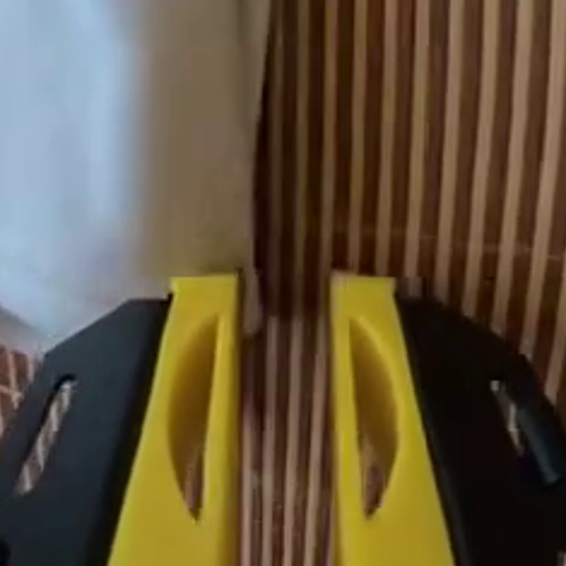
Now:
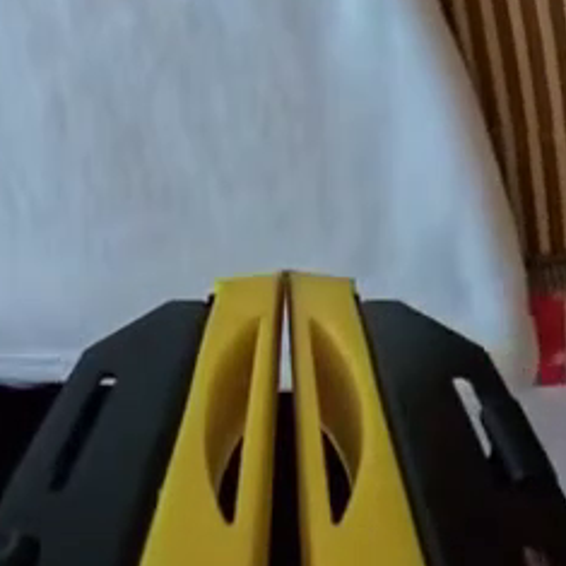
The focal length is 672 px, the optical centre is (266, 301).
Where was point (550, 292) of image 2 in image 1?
out of view
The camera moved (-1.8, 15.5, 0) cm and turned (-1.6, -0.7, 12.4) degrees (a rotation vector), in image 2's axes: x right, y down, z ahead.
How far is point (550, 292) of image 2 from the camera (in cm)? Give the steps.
Same point in image 1: out of view, so can't triangulate
Depth: about 26.3 cm
